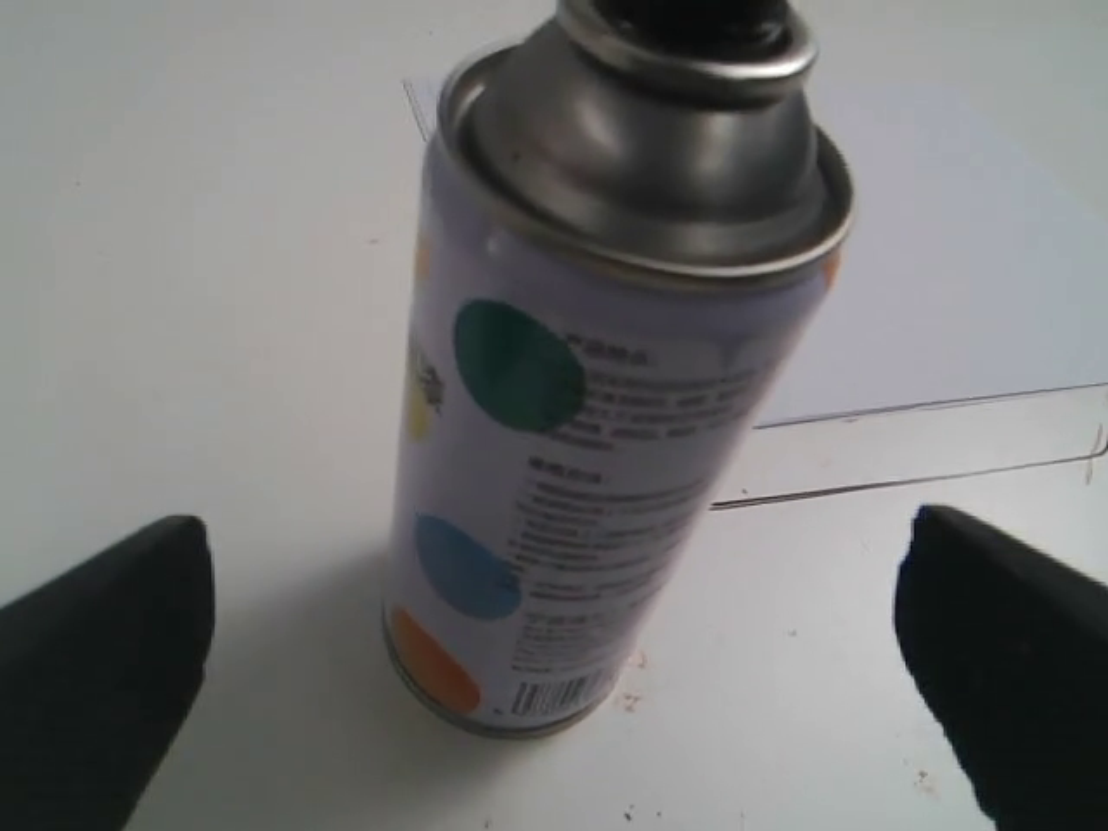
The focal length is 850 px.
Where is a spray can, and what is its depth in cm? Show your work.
Location: (589, 435)
Opposite edges: (409, 348), (774, 378)
Size in pixels = sqrt((774 - 409)**2 + (378 - 348)**2) = 366 px
True size ~ 5.4 cm
Distance = focal length * true size / size in pixels = 850 * 5.4 / 366 = 12.5 cm
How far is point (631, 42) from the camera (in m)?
0.096
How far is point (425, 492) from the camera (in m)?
0.145
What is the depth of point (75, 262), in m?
0.270
